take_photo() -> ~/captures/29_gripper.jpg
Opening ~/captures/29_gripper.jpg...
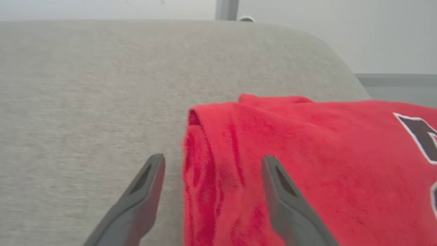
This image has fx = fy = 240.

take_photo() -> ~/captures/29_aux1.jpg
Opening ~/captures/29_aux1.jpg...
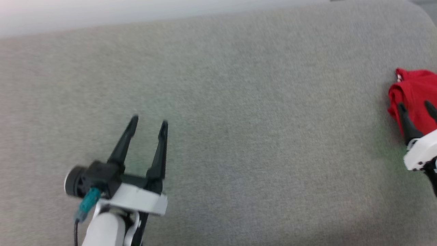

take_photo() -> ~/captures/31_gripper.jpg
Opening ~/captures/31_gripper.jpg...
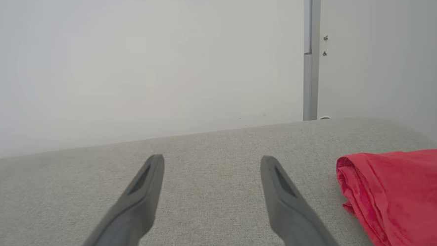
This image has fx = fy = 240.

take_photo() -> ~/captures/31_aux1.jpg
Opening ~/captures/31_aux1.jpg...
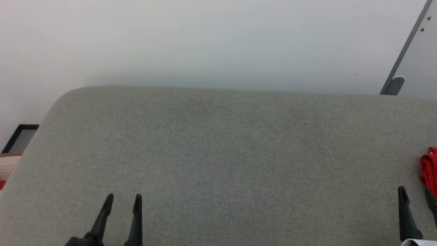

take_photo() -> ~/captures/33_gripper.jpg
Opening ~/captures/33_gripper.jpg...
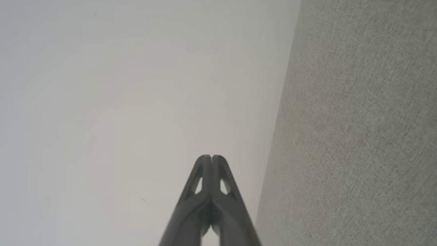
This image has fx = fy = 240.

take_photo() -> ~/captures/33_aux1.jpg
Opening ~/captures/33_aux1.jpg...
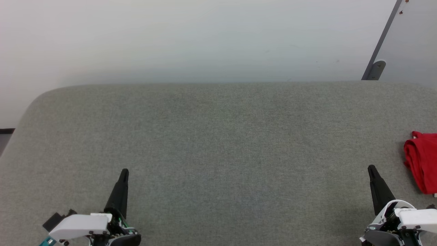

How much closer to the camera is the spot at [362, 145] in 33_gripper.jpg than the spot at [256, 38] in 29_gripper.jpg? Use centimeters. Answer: 13.6 cm.
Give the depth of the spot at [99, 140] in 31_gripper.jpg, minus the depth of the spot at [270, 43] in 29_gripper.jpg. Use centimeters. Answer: 35.1 cm.
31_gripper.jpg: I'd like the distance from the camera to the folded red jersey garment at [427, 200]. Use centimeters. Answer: 23.3 cm.
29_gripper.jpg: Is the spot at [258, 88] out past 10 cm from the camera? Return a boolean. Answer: True
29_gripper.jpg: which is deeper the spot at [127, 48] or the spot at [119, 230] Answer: The spot at [127, 48].
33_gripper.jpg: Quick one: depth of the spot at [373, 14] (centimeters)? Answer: 18.2 cm.
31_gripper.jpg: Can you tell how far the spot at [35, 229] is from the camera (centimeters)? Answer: 29.4 cm.
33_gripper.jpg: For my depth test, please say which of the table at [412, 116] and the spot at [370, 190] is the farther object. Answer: The spot at [370, 190].
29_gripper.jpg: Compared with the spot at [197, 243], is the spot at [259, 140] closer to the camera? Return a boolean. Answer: False
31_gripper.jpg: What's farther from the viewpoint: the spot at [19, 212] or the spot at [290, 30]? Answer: The spot at [290, 30].
